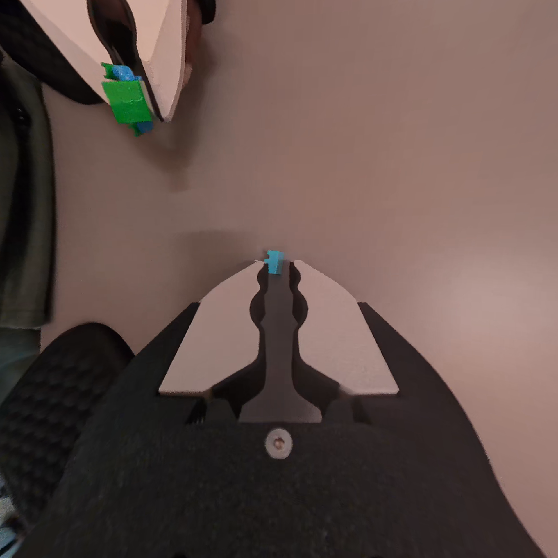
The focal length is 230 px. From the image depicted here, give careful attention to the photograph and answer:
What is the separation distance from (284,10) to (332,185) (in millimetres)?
129

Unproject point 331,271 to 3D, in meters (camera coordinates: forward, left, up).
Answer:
(0.153, -0.034, 0.005)

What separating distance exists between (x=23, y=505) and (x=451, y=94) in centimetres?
44.3

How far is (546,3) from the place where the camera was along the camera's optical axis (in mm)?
124

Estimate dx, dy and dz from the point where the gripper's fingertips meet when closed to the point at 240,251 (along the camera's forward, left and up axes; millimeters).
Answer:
(26, 28, 12)

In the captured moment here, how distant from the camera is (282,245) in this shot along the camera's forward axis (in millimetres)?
162

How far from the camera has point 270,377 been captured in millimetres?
164

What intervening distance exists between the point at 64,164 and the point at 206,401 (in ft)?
0.903

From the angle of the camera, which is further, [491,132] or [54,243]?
[54,243]

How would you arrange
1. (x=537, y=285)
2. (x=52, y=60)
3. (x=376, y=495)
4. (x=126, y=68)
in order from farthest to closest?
1. (x=52, y=60)
2. (x=537, y=285)
3. (x=126, y=68)
4. (x=376, y=495)

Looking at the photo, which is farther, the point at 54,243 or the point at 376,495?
the point at 54,243

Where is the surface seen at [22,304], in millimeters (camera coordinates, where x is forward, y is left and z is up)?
(200, 219, -22)

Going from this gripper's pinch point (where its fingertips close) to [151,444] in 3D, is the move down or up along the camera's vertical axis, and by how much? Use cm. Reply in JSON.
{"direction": "down", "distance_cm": 4.4}

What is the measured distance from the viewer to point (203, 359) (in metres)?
0.072

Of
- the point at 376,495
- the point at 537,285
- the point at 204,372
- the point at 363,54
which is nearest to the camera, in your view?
the point at 376,495

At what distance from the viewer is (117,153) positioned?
201 mm

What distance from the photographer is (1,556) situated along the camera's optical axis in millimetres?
1273

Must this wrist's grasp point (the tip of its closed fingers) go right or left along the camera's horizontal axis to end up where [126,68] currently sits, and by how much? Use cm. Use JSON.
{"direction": "left", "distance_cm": 6.0}

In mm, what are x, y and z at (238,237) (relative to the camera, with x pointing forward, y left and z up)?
(171, 29, 30)

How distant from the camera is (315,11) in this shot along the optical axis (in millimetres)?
156

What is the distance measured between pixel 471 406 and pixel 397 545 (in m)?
0.133

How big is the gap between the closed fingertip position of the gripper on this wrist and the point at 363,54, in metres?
0.144

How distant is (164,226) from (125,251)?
4.4cm

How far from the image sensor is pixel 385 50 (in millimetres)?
145

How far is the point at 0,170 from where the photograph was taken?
179mm

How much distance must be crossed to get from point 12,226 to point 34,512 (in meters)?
0.242

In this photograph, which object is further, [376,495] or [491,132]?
[491,132]
